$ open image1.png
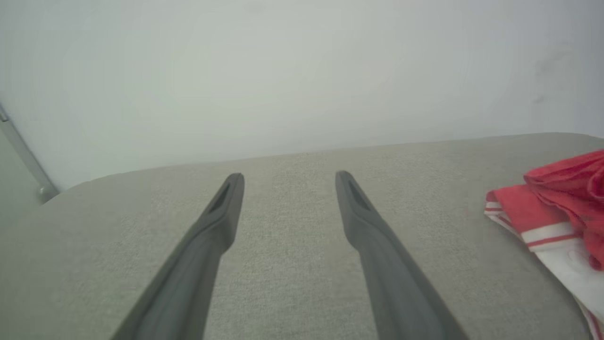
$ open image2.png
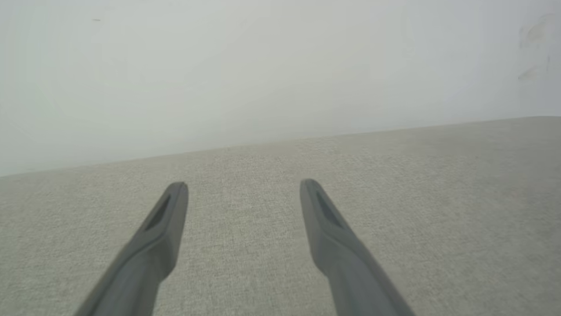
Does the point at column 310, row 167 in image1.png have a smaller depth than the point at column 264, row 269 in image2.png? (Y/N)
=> N.
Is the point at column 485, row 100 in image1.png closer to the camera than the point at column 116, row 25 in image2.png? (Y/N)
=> N.
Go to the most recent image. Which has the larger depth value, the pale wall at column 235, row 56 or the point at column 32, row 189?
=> The pale wall at column 235, row 56.
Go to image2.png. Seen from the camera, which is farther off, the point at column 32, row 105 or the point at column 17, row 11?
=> The point at column 32, row 105.
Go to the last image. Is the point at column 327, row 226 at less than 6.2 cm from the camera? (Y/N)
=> N.
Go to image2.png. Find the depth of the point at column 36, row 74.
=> Approximately 44.1 cm.
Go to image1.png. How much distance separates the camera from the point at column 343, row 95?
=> Approximately 57.2 cm.
